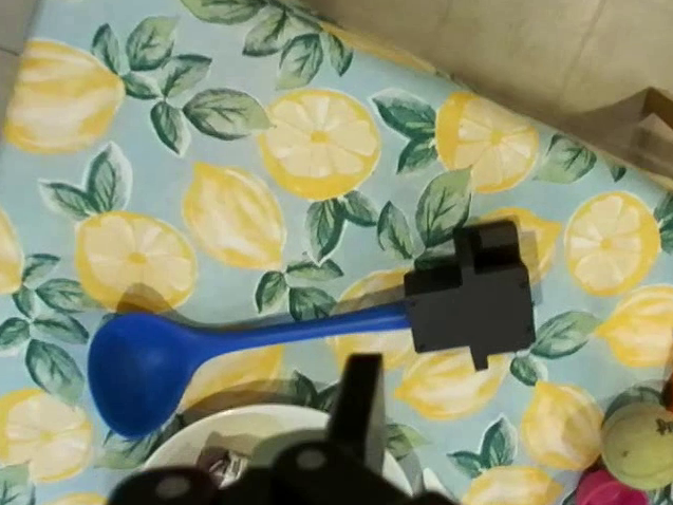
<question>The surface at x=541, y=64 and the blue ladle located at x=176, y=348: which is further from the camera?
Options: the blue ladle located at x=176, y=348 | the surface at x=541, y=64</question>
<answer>the surface at x=541, y=64</answer>
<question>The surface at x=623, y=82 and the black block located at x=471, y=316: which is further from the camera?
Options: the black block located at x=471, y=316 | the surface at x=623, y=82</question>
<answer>the surface at x=623, y=82</answer>
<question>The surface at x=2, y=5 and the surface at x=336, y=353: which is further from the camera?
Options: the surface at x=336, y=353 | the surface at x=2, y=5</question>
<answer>the surface at x=2, y=5</answer>
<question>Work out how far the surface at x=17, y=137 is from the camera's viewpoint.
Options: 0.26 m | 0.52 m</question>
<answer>0.52 m</answer>
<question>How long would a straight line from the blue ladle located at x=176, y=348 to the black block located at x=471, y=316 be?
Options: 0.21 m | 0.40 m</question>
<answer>0.21 m</answer>
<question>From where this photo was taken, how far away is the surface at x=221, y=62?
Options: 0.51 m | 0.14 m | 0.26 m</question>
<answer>0.51 m</answer>
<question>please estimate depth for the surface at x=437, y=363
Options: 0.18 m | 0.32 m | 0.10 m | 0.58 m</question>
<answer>0.58 m</answer>
